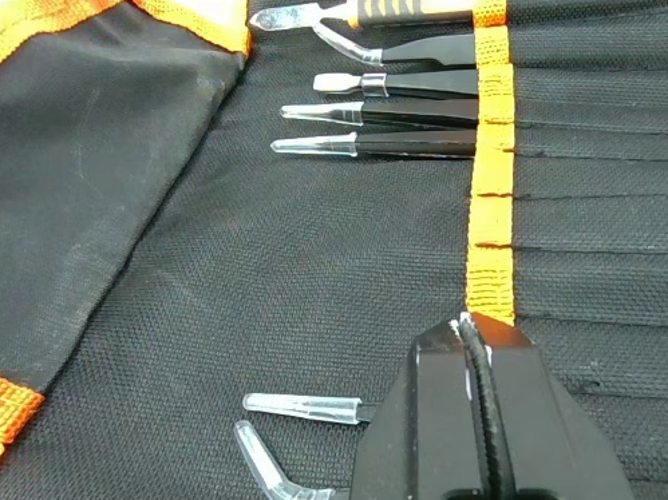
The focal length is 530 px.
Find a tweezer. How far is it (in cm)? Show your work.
Pixel: (427, 142)
Opposite edges: (272, 143), (474, 143)
Size in the image = 474 - 272 = 202 px
Physical size ≈ 5.9 cm
Depth = focal length · physical size / size in the image = 530 · 5.9 / 202 = 15.5 cm
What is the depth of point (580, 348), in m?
0.103
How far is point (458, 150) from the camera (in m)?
0.141
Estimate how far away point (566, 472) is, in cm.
6.0
